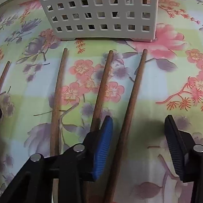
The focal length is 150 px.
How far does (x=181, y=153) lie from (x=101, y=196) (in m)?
0.080

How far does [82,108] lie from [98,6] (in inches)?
4.30

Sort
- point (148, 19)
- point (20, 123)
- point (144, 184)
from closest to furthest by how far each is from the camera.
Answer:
point (144, 184), point (148, 19), point (20, 123)

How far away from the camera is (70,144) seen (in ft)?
0.446

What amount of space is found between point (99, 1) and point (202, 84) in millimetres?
143

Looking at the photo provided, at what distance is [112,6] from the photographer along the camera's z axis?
134 millimetres

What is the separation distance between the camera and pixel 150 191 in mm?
102

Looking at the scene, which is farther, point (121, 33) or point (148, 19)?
point (121, 33)

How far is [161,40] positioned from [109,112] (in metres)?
0.113

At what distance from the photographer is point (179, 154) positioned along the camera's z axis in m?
0.072

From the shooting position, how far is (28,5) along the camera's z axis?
331 millimetres

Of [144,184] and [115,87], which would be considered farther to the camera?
[115,87]

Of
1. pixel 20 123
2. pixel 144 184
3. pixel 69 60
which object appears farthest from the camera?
pixel 69 60

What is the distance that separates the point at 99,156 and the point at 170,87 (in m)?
0.099

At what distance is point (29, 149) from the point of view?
0.143m

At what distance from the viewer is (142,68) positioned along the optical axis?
0.499ft

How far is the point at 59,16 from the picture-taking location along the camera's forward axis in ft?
0.536

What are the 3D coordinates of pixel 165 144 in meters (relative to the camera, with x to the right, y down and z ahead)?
(0.053, 0.038, 0.115)

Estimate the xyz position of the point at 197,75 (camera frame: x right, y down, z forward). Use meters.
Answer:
(0.102, -0.027, 0.134)

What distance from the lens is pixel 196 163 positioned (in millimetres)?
62

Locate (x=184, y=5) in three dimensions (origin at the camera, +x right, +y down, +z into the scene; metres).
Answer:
(0.142, -0.173, 0.196)

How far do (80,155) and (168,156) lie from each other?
7.4 cm

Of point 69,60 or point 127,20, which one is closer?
point 127,20
